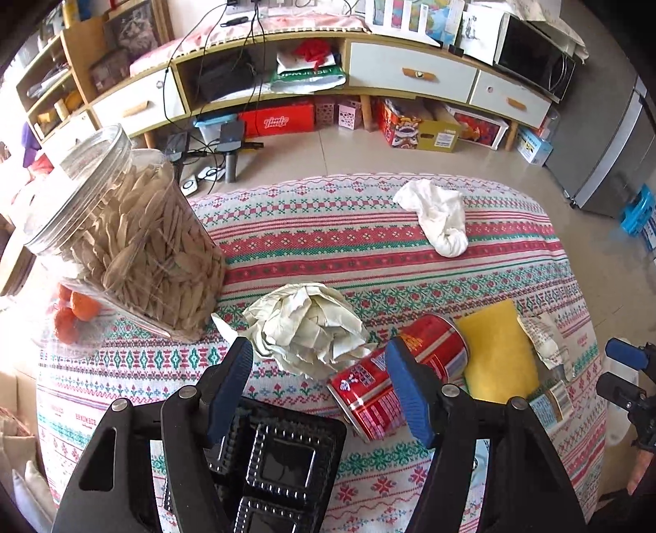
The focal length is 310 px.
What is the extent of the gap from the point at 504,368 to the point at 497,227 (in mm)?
175

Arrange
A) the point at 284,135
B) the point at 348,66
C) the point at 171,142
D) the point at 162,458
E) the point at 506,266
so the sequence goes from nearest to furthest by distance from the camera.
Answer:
the point at 162,458
the point at 506,266
the point at 348,66
the point at 171,142
the point at 284,135

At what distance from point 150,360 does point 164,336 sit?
30mm

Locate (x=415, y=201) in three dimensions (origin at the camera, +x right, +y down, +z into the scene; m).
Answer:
(0.093, -0.073, 0.229)

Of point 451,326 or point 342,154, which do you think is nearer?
point 451,326

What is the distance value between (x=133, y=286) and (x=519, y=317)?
10.38 inches

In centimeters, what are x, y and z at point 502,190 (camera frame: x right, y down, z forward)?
(25.4, -11.9, 27.1)

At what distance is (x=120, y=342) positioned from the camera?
17.7cm

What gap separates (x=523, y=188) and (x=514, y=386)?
3.524 ft

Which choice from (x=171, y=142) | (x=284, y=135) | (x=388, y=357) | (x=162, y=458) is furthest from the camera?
(x=284, y=135)

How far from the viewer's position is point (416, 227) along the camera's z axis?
23.5 centimetres

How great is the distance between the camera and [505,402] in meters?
0.132

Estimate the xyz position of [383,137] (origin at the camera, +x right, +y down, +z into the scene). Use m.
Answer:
(0.242, -0.537, 0.854)

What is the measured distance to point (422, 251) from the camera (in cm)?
22.3

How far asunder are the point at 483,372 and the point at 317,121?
1.008 m

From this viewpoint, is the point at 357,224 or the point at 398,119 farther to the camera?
the point at 398,119

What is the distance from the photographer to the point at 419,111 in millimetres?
778

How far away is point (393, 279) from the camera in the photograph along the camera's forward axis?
0.210m

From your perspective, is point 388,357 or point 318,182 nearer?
point 388,357

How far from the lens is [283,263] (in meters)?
0.211

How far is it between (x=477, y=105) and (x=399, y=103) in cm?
33.3

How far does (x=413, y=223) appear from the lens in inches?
9.36

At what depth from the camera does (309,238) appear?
22.4cm
